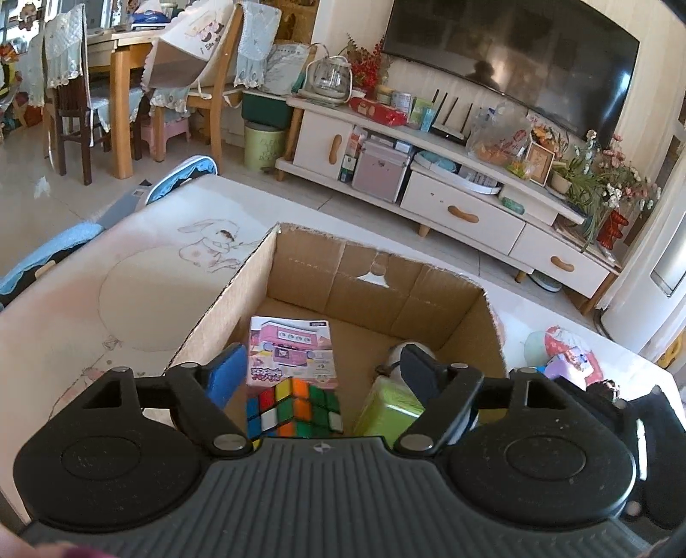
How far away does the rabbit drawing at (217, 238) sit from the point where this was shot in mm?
Approx. 410 mm.

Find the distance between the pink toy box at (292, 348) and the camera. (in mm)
Approx. 251 mm.

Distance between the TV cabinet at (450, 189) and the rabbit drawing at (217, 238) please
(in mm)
Approx. 1035 mm.

